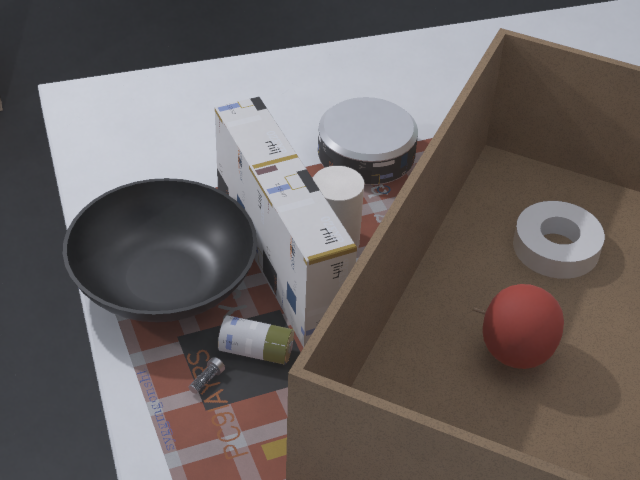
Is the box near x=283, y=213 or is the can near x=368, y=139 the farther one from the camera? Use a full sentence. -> As for the box near x=283, y=213 and the can near x=368, y=139, the farther away is the can.
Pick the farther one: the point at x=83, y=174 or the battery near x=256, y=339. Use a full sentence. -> As for the point at x=83, y=174 and the battery near x=256, y=339, the farther away is the point at x=83, y=174.
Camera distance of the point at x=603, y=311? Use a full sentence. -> The estimated depth of the point at x=603, y=311 from the camera is 87.1 cm.
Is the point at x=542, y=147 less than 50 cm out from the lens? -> no
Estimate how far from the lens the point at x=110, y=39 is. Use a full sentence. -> In camera coordinates, the point at x=110, y=39 has a depth of 228.4 cm.
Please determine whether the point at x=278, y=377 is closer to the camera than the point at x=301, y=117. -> yes
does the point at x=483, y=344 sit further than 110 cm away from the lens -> no
